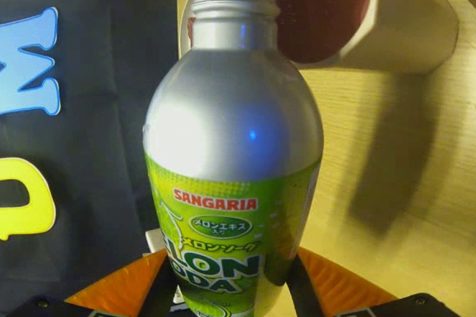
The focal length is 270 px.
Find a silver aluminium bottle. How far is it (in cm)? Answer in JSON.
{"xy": [233, 126], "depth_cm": 7.0}
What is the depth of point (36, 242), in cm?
60.0
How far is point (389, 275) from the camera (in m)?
0.163
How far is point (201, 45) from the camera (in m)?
0.080
